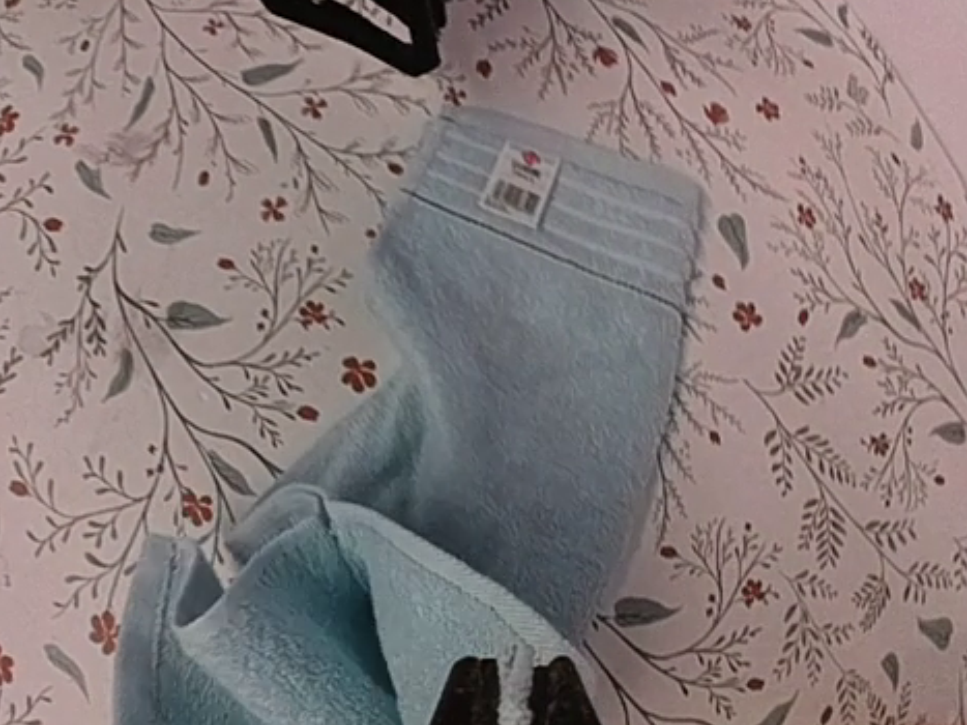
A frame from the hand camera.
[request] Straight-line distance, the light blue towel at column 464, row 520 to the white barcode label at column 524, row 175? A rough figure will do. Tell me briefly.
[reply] I get 7 inches.
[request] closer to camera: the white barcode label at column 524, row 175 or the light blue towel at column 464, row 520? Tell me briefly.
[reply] I'd say the light blue towel.
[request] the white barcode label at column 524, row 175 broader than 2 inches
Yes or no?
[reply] No.
